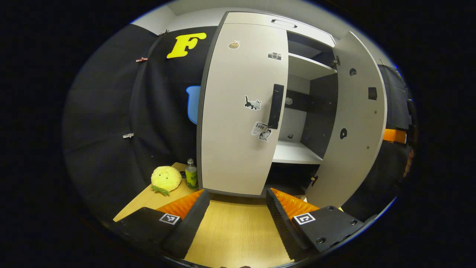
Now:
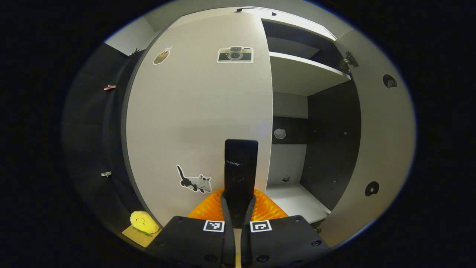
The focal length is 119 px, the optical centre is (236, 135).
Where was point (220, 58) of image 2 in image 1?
[268, 56]
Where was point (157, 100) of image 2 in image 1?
[237, 68]
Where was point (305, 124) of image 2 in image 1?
[307, 98]
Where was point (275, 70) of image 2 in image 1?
[291, 64]
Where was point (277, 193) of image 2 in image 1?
[284, 143]
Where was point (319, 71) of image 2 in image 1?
[319, 67]
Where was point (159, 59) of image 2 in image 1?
[232, 46]
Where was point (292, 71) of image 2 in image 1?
[300, 64]
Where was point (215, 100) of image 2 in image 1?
[266, 73]
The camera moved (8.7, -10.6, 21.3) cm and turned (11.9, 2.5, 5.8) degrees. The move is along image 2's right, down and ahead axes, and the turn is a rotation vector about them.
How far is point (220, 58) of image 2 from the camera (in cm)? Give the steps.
In image 1: (268, 56)
Lens distortion: too large to triangulate
Depth ≈ 13.9 cm
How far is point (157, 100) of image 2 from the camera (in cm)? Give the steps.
In image 1: (237, 68)
Lens distortion: too large to triangulate
Depth ≈ 14.3 cm
